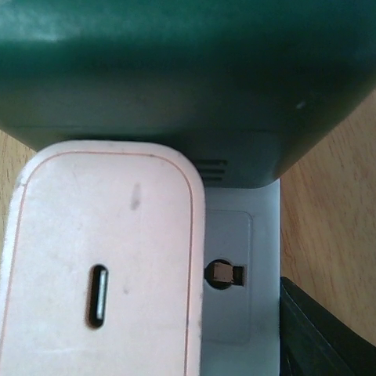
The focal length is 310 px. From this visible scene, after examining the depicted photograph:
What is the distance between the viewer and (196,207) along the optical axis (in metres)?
0.04

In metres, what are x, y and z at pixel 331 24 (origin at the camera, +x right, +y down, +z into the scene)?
(0.014, -0.016, 0.030)

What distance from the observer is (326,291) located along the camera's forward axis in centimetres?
10.8

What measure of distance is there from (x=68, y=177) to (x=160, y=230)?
0.051 feet

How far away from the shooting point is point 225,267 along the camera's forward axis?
0.08 meters

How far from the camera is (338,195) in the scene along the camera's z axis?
0.386 ft

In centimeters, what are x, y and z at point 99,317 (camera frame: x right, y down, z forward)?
(-1.2, 1.7, 4.0)

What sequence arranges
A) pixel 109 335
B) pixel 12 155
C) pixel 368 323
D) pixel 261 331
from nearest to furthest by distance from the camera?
pixel 109 335
pixel 261 331
pixel 368 323
pixel 12 155

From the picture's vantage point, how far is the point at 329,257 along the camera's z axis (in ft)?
0.36

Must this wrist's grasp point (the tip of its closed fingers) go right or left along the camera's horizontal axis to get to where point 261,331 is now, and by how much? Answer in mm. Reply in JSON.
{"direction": "right", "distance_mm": 17}

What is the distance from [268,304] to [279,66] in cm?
6.4

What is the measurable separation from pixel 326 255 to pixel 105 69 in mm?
105

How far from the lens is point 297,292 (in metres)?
0.08

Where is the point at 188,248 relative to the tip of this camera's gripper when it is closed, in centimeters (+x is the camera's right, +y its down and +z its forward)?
(0.1, -2.5, -5.3)

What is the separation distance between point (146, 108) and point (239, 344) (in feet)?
0.21

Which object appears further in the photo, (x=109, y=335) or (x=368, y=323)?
(x=368, y=323)

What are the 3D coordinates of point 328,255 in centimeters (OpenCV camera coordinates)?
(5.1, 2.4, 11.1)

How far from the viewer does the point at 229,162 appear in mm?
64

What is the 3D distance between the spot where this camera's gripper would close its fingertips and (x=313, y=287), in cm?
4.7

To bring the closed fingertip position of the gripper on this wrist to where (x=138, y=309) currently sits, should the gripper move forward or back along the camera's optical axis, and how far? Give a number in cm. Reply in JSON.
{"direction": "back", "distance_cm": 5.5}

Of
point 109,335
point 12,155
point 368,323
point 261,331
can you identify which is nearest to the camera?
point 109,335

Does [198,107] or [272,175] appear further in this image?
[272,175]

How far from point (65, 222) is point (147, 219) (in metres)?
0.01

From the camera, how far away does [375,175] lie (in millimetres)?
119

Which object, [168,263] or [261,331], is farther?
[261,331]

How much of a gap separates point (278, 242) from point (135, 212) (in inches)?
2.14

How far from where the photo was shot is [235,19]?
3.0 centimetres
